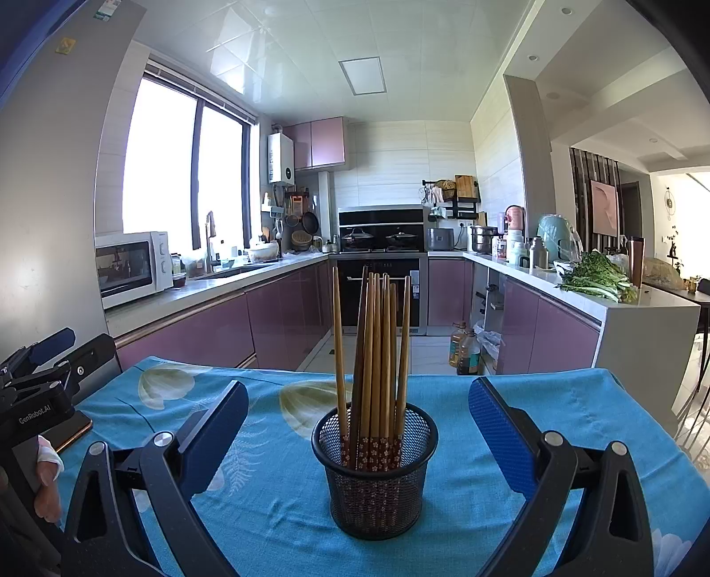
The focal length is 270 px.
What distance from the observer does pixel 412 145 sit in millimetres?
2620

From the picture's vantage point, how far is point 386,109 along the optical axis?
225.7 centimetres

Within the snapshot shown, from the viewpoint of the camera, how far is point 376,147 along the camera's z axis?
106.15 inches

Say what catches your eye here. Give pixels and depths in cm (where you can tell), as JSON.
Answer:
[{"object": "black wire-mesh cup", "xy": [375, 479]}, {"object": "bench", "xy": [554, 399], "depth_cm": 30.4}]

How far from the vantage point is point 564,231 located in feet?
4.111

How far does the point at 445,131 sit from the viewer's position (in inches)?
98.64

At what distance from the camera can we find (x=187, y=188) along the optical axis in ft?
5.022

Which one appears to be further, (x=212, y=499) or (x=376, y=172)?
(x=376, y=172)

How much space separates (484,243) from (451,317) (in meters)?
0.790

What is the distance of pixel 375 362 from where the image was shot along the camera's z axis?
220 mm

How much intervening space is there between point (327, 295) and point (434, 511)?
95.71 inches

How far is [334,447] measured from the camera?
7.58 inches

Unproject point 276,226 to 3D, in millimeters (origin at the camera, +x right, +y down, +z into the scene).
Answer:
(-778, -786, 2502)

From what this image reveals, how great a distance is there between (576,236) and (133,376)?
82.34 inches

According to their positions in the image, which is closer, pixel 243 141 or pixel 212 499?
pixel 212 499

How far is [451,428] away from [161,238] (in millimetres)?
1150

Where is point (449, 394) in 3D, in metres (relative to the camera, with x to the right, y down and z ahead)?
(0.130, 0.122, 0.353)

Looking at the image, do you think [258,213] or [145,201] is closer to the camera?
[145,201]
